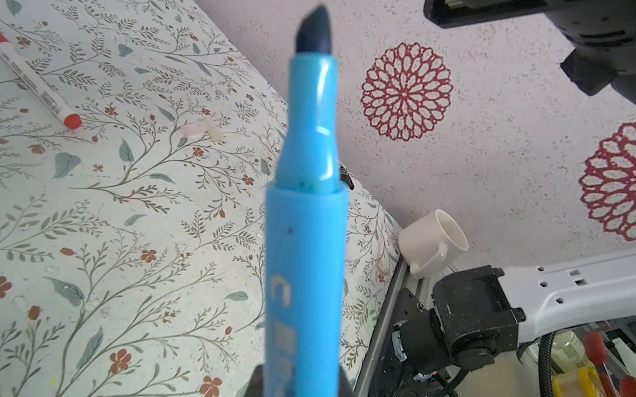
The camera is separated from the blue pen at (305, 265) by 2.1in.
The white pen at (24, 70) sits 11.8in from the camera.
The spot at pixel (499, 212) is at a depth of 24.2in.
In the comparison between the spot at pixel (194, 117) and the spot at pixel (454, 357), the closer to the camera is the spot at pixel (454, 357).
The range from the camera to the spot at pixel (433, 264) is 20.7in.
